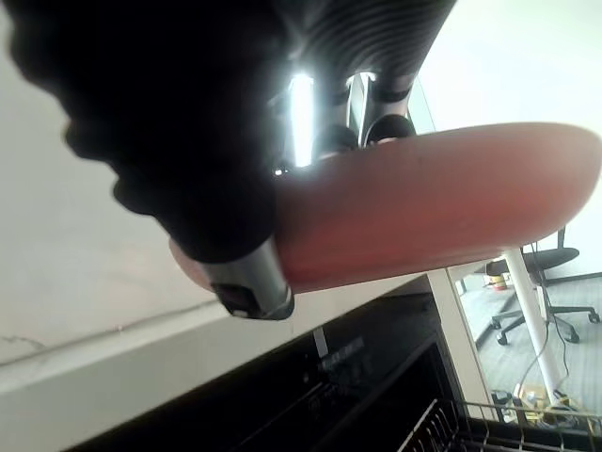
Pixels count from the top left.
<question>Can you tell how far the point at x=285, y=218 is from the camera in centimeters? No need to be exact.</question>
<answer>approximately 8 centimetres</answer>
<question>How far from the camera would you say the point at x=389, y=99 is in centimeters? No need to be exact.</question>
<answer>approximately 10 centimetres</answer>
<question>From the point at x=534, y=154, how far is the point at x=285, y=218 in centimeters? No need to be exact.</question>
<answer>approximately 7 centimetres</answer>
